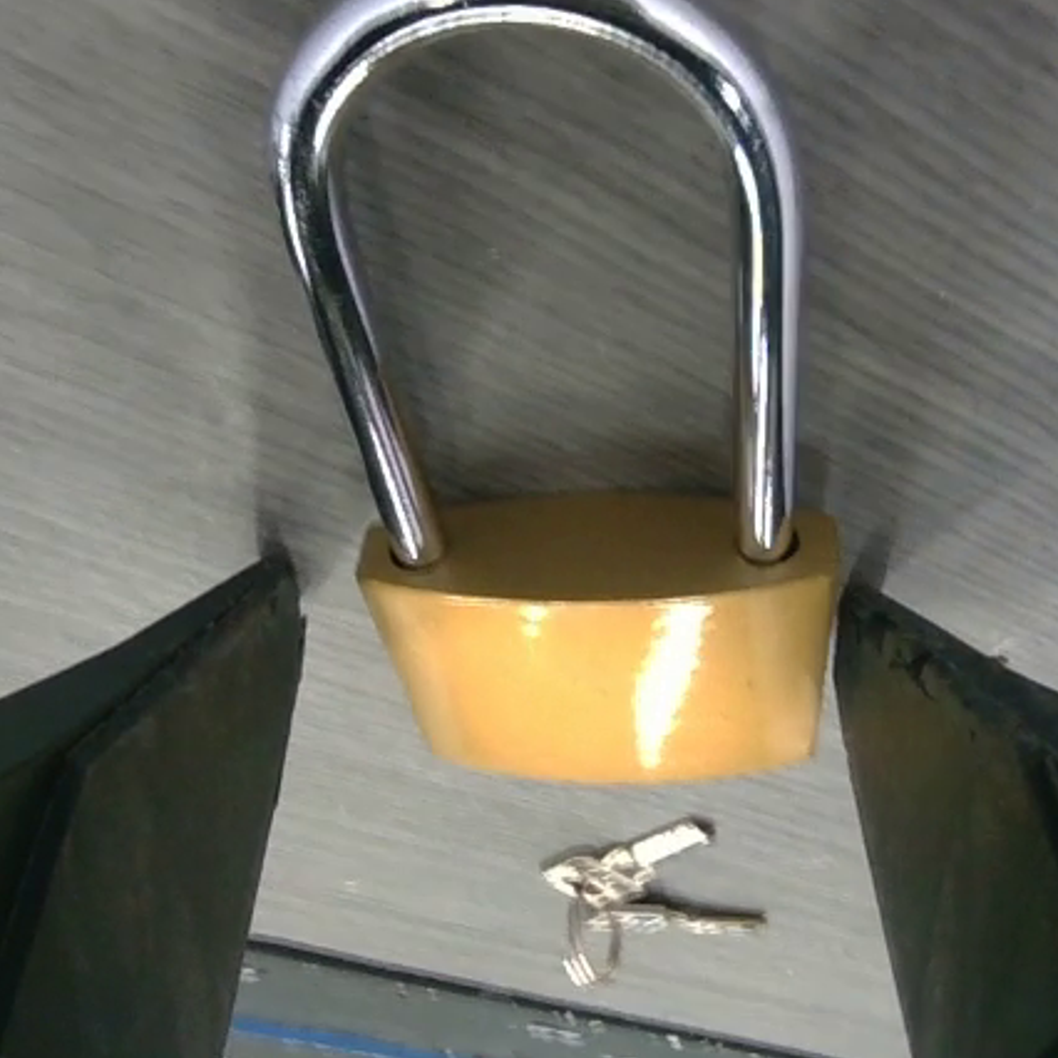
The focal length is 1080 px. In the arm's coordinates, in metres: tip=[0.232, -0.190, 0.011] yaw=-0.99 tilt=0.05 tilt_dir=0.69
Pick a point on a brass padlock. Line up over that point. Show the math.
Brass padlock: at (602, 619)
Spot straight below the gripper: (568, 612)
Offset right in the image ≈ 0.003 m
Offset up in the image ≈ 0.022 m
Image right, in the arm's axes = (cos(yaw), sin(yaw)) = (cos(-0.99), sin(-0.99)) = (0.549, -0.836)
Image up, in the arm's axes = (-sin(yaw), cos(yaw)) = (0.836, 0.549)
Move = offset right · image right + offset up · image up = 0.003 · (0.549, -0.836) + 0.022 · (0.836, 0.549) = (0.020, 0.010) m
New position = tip + move = (0.232, -0.190) + (0.020, 0.010) = (0.252, -0.180) m
Distance to move = √(0.020² + 0.010²) = 0.022 m
Lined up already (within 0.02 m)? 0.022 ≥ 0.02, so no
